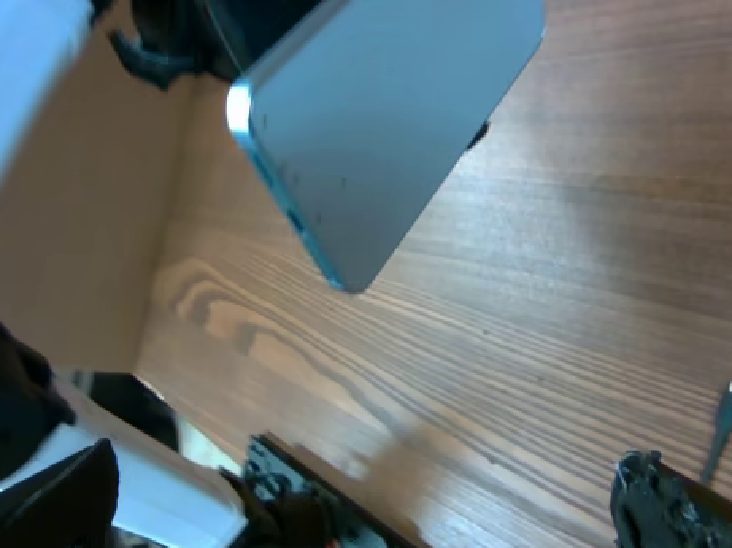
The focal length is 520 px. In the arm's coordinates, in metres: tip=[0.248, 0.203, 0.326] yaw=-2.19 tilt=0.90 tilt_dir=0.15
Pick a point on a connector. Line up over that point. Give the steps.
Connector: at (729, 404)
Spot straight below the gripper: (697, 401)
Offset right in the image ≈ 0.018 m
Offset up in the image ≈ -0.001 m
Image right, in the arm's axes = (cos(yaw), sin(yaw)) = (cos(-2.19), sin(-2.19)) = (-0.580, -0.814)
Image up, in the arm's axes = (-sin(yaw), cos(yaw)) = (0.814, -0.580)
Move = offset right × image right + offset up × image up = 0.018 × (-0.580, -0.814) + (-0.001) × (0.814, -0.580) = (-0.011, -0.014) m
Goal = tip + move = (0.248, 0.203) + (-0.011, -0.014) = (0.237, 0.189) m
Length of the move = √((-0.011)² + (-0.014)²) = 0.018 m
Already lined up (within 0.02 m)? 0.018 < 0.02, so yes
